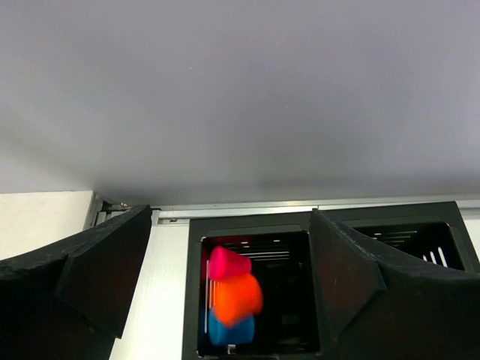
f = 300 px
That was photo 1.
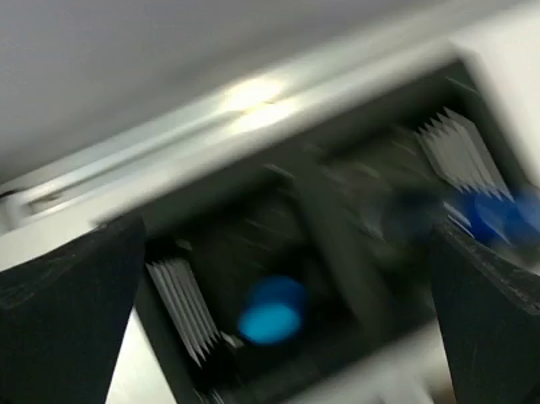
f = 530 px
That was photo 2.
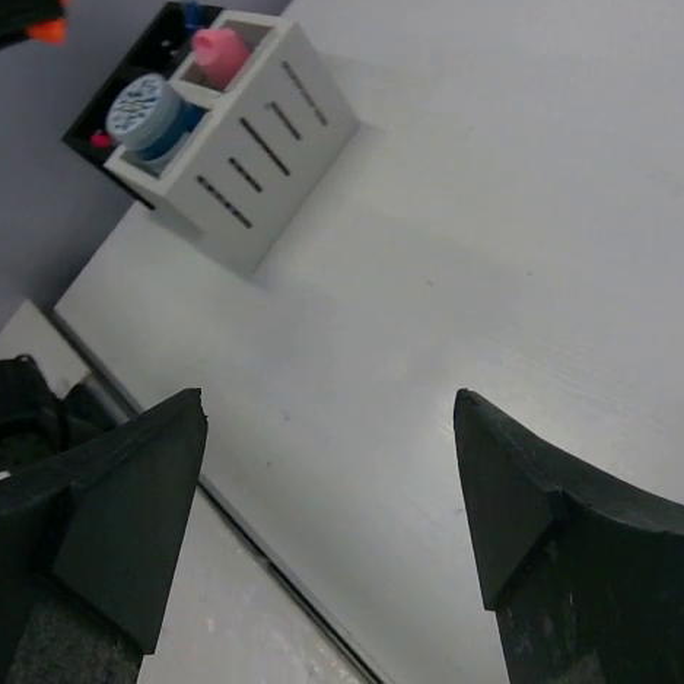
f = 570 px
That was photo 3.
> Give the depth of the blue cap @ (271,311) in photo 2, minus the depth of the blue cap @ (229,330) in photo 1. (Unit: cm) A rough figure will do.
4
